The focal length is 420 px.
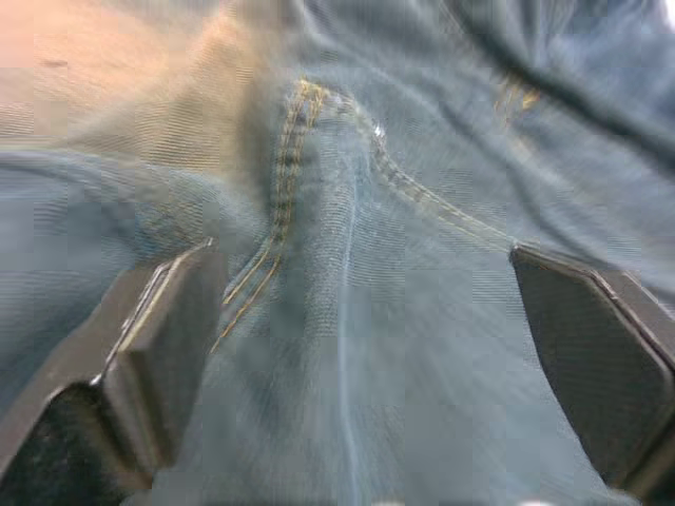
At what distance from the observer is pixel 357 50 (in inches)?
7.47

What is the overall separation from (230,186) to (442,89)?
0.391 ft

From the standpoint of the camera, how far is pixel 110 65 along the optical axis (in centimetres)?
15.0

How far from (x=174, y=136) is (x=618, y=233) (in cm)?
19.1

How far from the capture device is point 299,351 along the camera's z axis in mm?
117

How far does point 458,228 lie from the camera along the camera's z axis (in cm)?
16.3

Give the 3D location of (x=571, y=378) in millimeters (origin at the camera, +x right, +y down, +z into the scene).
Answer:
(45, 24, 79)

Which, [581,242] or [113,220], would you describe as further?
[581,242]

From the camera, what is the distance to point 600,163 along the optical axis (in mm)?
205

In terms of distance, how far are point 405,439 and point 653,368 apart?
73mm

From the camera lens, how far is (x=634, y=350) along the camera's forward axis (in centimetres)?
6.3

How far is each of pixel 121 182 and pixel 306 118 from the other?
0.216ft

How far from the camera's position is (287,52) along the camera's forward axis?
17.8 cm

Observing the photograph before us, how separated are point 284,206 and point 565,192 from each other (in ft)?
0.44

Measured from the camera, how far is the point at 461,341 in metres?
0.14

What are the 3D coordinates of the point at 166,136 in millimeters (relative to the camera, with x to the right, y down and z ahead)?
(-56, -38, 137)

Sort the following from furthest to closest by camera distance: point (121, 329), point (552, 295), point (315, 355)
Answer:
point (315, 355) > point (552, 295) > point (121, 329)

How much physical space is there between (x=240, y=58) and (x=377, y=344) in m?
0.13

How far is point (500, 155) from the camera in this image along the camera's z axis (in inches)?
7.28

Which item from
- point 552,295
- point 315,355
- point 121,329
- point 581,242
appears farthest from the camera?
point 581,242

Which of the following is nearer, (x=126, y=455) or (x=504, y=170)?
(x=126, y=455)

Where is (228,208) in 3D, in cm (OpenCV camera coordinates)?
(-3.4, -1.4, 12.8)

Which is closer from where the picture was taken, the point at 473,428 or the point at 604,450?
the point at 604,450
